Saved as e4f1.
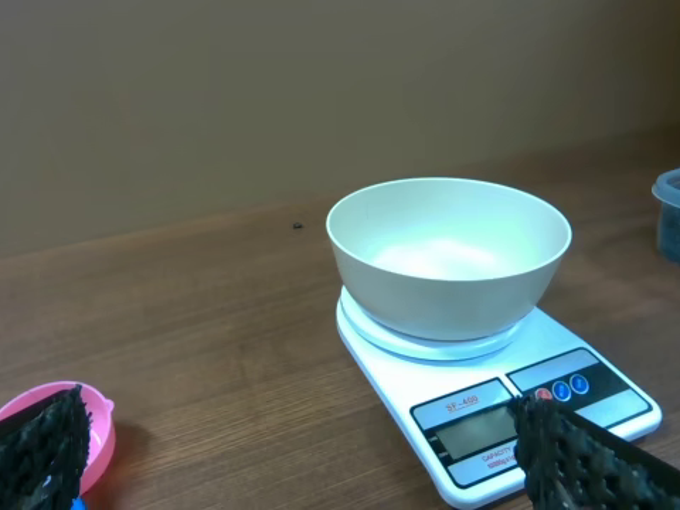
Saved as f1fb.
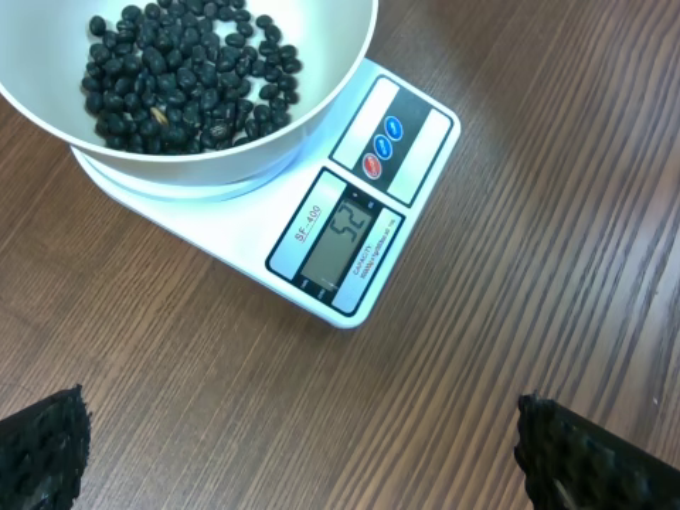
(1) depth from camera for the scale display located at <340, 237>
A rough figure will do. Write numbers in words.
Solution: Twenty-six centimetres
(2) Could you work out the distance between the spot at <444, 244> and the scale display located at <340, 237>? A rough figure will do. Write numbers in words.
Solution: Seven centimetres
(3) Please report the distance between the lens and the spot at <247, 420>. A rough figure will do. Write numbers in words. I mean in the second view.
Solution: Twenty-four centimetres
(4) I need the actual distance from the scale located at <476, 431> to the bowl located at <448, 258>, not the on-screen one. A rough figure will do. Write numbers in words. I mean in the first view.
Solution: Sixteen centimetres
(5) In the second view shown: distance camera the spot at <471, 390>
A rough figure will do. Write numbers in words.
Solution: Twenty-seven centimetres
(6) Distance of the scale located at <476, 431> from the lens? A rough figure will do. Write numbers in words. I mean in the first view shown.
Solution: Twenty-eight centimetres
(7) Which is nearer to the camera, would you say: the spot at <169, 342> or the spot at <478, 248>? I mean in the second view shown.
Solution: The spot at <169, 342>
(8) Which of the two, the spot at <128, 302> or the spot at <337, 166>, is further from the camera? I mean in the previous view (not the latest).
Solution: The spot at <337, 166>
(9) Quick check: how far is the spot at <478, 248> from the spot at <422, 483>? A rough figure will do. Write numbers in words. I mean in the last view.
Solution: Fourteen centimetres
